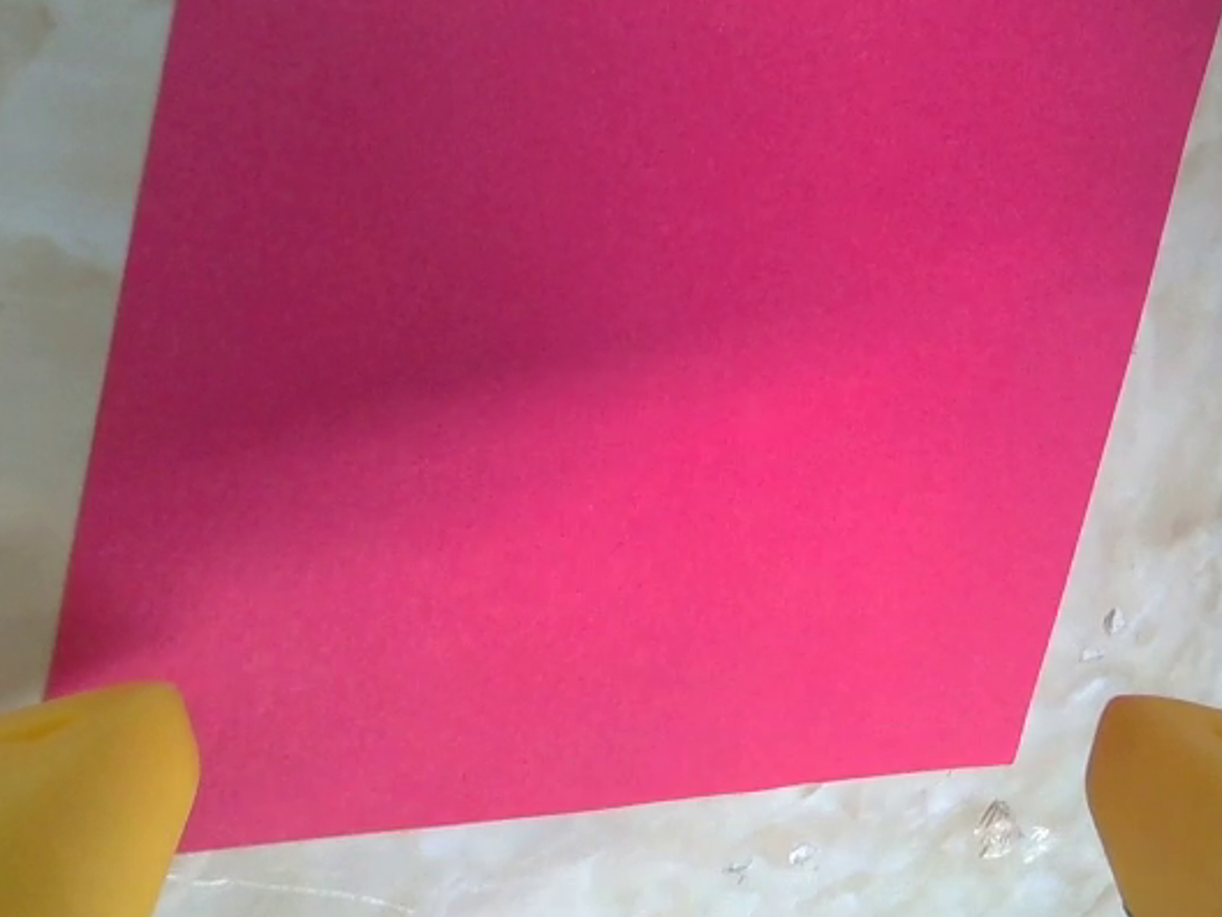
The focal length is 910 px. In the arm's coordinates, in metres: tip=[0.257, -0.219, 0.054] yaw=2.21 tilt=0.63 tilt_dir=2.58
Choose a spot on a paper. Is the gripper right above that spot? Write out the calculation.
Paper: at (646, 225)
Spot straight below the gripper: (475, 587)
Error right in the picture ~ 0.028 m
Error up in the picture ~ 0.049 m
Picture right, in the arm's axes = (cos(yaw), sin(yaw)) = (cos(2.21), sin(2.21)) = (-0.597, 0.803)
Picture up, in the arm's axes = (-sin(yaw), cos(yaw)) = (-0.803, -0.597)
Move = error right * picture right + error up * picture up = 0.028 * (-0.597, 0.803) + 0.049 * (-0.803, -0.597) = (-0.056, -0.007) m
Goal = tip + move = (0.257, -0.219) + (-0.056, -0.007) = (0.201, -0.226) m
Distance to move = sqrt((-0.056)**2 + (-0.007)**2) = 0.056 m
Lined up (within 0.02 m)? 0.056 >= 0.02, so no
